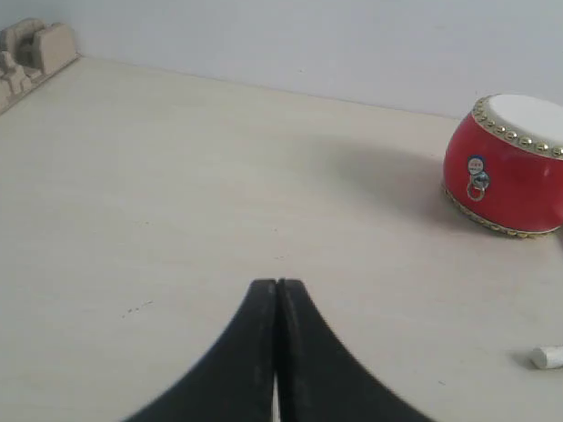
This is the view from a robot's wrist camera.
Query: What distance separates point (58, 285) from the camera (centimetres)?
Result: 32.8 cm.
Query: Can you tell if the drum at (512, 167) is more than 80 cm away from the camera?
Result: No.
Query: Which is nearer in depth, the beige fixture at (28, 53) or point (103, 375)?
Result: Point (103, 375).
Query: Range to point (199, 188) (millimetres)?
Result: 441 mm.
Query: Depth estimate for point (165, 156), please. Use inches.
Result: 18.8 in.
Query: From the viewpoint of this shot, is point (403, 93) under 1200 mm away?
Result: Yes.
